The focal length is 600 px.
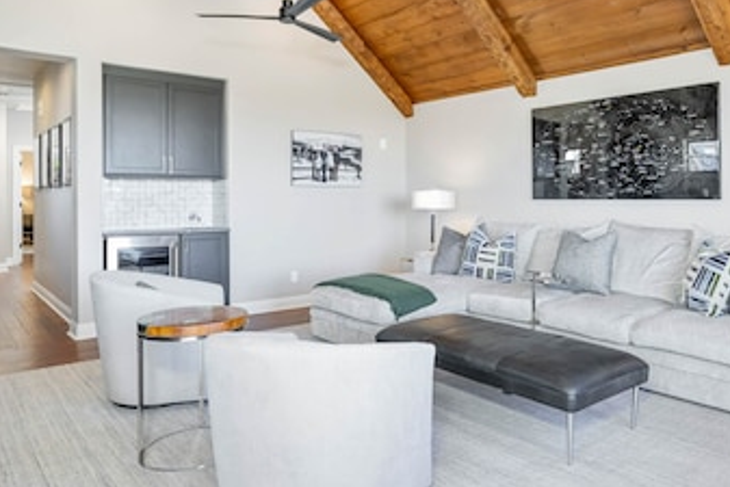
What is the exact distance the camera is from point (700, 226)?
175 inches

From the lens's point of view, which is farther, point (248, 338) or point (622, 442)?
point (622, 442)

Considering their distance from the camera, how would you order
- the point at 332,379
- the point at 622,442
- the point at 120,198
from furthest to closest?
the point at 120,198, the point at 622,442, the point at 332,379

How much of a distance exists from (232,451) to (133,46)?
4.73 meters

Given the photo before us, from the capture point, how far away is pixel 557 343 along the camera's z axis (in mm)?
3259

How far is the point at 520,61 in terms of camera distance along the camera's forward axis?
5.64m

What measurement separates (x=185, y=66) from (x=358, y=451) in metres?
4.97

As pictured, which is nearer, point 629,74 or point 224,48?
point 629,74

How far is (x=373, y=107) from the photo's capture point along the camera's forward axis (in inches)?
289

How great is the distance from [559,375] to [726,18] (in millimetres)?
3023

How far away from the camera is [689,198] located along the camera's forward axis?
4569 mm

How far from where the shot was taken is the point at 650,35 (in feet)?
15.1

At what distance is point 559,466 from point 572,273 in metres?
2.16

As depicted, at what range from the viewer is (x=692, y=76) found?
4.50 meters

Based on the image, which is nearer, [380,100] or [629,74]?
[629,74]

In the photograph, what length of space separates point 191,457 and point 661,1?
439cm

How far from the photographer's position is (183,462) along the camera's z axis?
10.1 feet

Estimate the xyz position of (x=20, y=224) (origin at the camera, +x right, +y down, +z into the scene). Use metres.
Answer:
(-5.87, -0.40, 11.38)

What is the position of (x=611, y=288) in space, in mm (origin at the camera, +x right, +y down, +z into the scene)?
(1946, 355, 4521)

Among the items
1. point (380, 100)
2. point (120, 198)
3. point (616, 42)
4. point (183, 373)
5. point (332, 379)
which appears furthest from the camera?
point (380, 100)

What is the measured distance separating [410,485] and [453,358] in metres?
0.98

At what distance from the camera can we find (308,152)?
6874mm

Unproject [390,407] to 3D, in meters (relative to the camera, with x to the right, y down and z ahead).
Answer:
(0.11, 0.57, 2.16)
